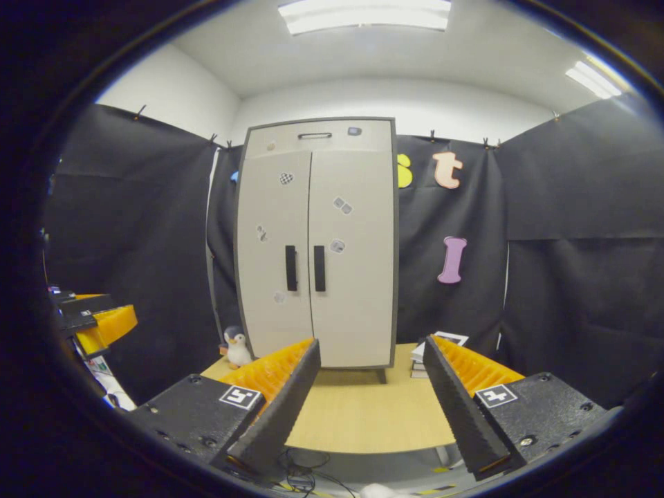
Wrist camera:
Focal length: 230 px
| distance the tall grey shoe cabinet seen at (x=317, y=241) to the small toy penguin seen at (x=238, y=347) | 57.8 cm |
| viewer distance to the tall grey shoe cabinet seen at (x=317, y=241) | 61.0 cm |
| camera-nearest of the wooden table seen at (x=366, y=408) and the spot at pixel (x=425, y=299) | the wooden table seen at (x=366, y=408) |
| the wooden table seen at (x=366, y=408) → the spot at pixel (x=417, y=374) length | 28.5 cm |
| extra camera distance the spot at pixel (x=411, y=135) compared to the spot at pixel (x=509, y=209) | 21.0 cm |
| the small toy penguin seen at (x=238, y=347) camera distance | 72.9 cm |
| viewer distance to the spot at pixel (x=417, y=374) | 68.9 cm |
